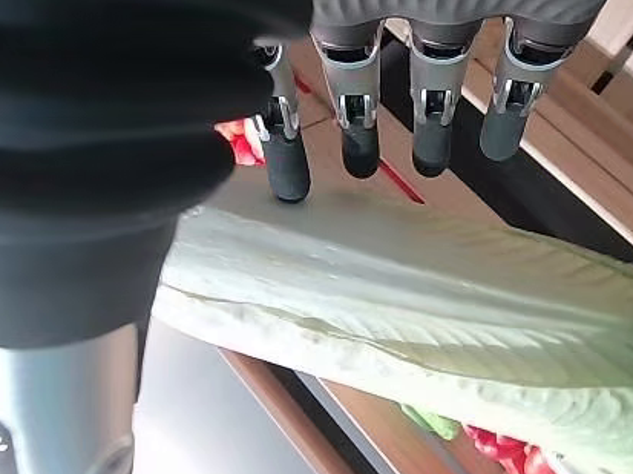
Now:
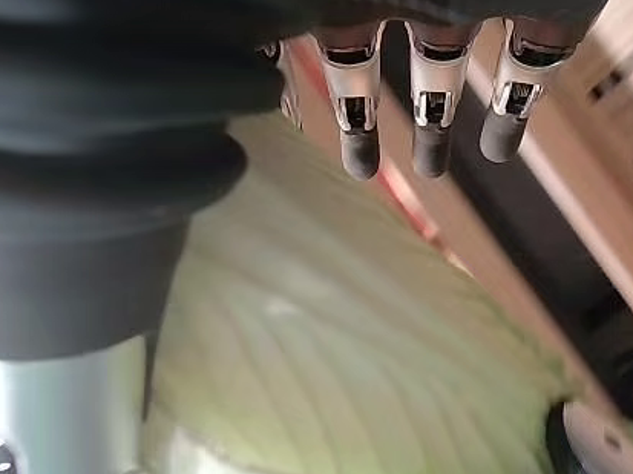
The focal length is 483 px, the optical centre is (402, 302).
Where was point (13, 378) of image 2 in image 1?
on the gripper
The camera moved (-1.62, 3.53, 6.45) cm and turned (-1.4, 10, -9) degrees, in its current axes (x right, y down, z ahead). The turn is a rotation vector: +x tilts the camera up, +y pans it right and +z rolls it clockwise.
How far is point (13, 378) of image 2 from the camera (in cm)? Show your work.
Match in image 1: it moves with the camera, so can't triangulate
Depth by eye ≈ 5.9 cm
